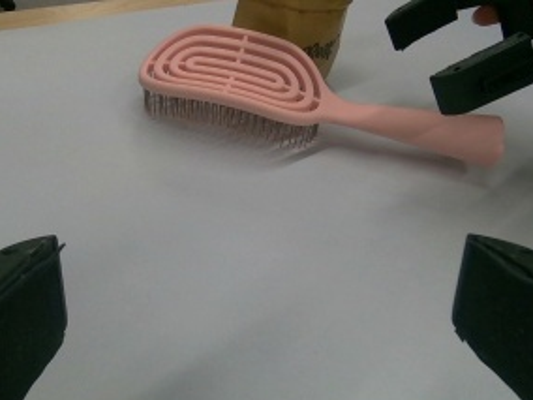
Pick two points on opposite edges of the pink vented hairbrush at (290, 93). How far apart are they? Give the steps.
Physical span ≈ 21.7 cm
Endpoints: (146, 60), (501, 143)
Apparent span = √((501 - 146)² + (143 - 60)²) = 365 px
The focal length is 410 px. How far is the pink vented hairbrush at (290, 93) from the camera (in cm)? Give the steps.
Depth = focal length × physical span / apparent span = 410 × 21.7 / 365 = 24.4 cm
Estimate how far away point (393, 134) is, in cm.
24.6
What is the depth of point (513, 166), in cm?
27.0
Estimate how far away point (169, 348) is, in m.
0.152
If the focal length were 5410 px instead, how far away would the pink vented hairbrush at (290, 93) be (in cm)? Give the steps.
Depth = focal length × physical span / apparent span = 5410 × 21.7 / 365 = 321.6 cm
